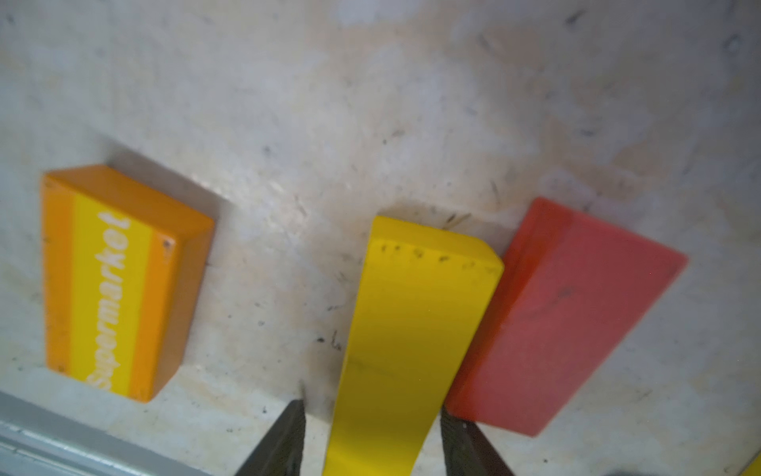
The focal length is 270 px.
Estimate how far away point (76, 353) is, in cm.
7.0
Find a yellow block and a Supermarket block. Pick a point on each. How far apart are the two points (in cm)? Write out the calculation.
Yellow block: at (411, 329), depth ≈ 6.3 cm
Supermarket block: at (119, 280), depth ≈ 6.1 cm
Difference in the image plane ≈ 6.8 cm
Depth difference = 6.3 − 6.1 = 0.2 cm
Distance = √(difference in the image plane² + depth difference²) = √(6.8² + 0.2²) = 6.8 cm
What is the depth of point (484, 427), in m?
0.099
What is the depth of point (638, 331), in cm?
7.9
